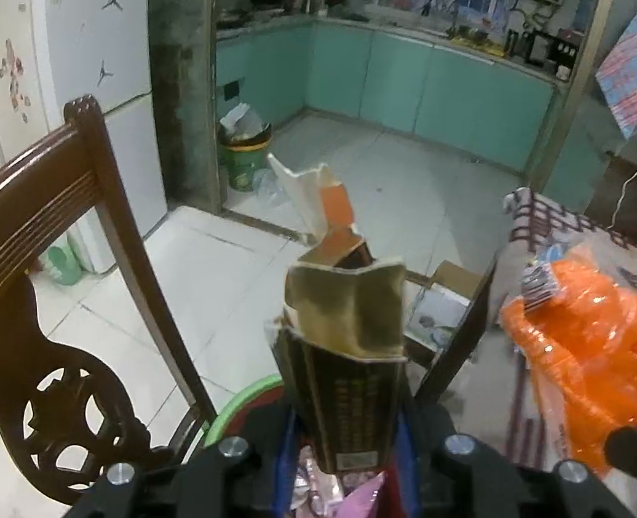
**Question:** How far off is the point at 156,22 from whoever took this picture, in m? Answer in JSON.
**Answer:** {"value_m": 1.22}

**Question:** Tell me if the point at 313,510 is farther away than the point at 502,422. Answer in JSON.
**Answer:** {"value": true}

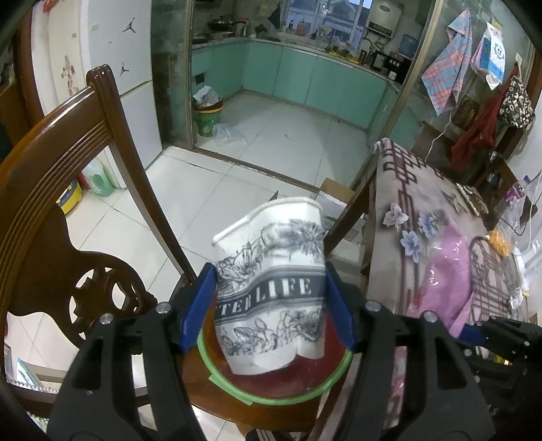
**Question:** How far off is the point at 240,184 from whoever took this picture, in m? Answer in JSON.
**Answer:** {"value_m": 1.35}

**Question:** Tell me if the point at 194,44 is farther away than the point at 323,93. Answer in JSON.
**Answer:** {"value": false}

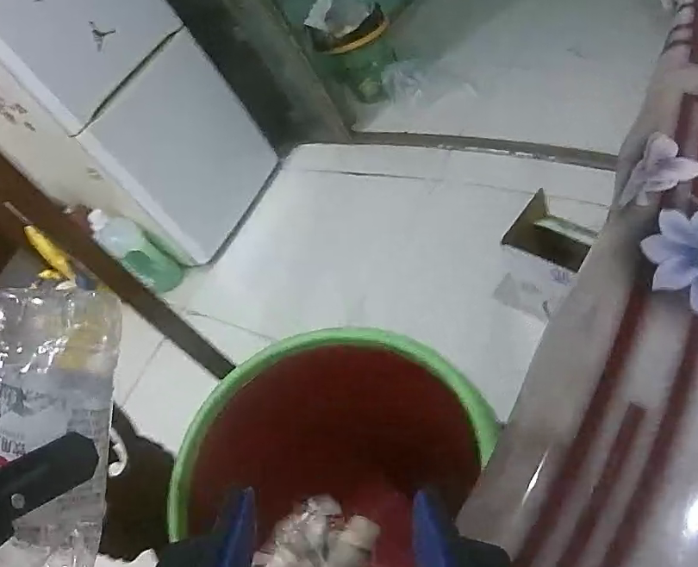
**Question:** How far off is the point at 629,334 from whoever took this picture, in m? Answer in JSON.
**Answer:** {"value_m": 0.22}

**Question:** Tell me if the point at 659,103 is farther away than the point at 202,515. Answer in JSON.
**Answer:** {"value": false}

